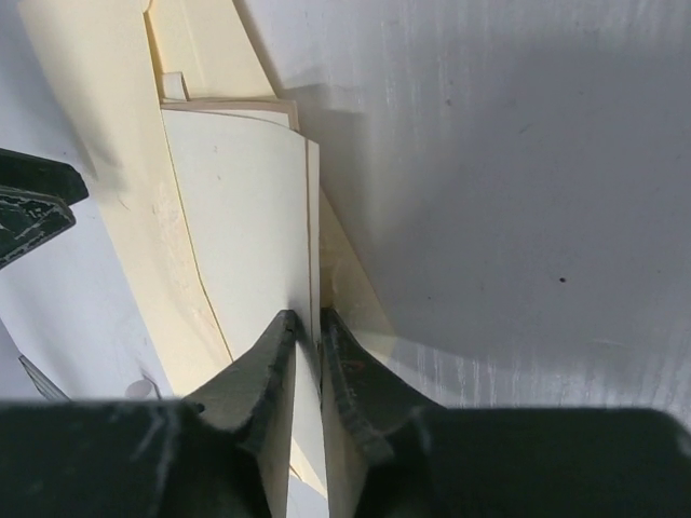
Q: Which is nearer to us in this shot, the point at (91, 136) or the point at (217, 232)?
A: Pretty sure it's the point at (217, 232).
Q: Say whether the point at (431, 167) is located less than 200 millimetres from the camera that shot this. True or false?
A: True.
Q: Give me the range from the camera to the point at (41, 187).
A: I'd estimate 193 millimetres.
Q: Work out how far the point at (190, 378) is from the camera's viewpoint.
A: Maybe 246 millimetres.
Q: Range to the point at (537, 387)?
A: Its depth is about 115 millimetres.
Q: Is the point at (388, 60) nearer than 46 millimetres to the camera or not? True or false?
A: False.
